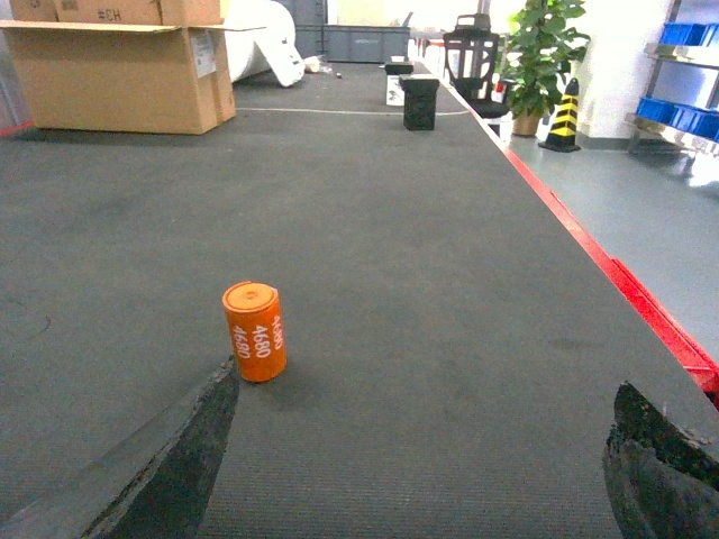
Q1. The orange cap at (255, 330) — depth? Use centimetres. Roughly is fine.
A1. 37 centimetres.

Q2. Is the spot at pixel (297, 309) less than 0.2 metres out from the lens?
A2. No.

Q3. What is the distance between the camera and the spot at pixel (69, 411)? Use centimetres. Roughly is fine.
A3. 37 centimetres.

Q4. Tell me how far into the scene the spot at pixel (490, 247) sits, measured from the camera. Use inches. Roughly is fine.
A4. 26 inches.

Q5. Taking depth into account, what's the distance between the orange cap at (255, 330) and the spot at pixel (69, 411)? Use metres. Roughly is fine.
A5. 0.17 metres.

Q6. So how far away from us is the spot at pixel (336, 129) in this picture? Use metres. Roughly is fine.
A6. 1.26 metres.

